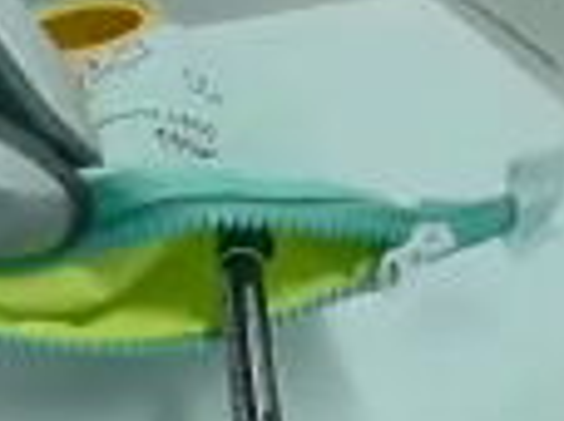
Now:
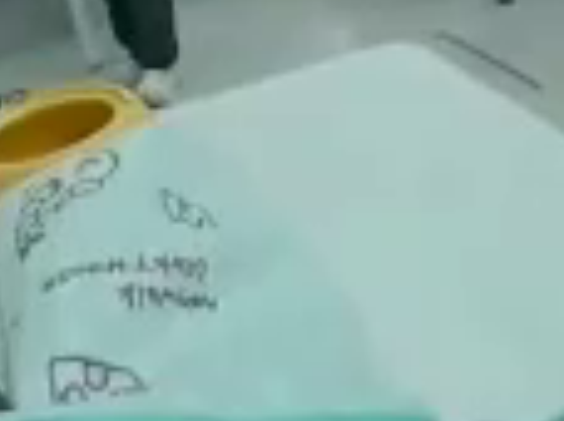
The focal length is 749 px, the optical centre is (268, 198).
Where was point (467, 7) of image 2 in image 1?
out of view
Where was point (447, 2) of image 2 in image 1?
out of view
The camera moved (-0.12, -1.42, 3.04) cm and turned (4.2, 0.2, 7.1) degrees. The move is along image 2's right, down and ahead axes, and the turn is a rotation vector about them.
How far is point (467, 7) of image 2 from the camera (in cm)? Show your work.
In image 1: out of view, so can't triangulate
Estimated depth ≈ 277.4 cm
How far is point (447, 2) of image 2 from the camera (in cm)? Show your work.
In image 1: out of view, so can't triangulate
Estimated depth ≈ 287.6 cm
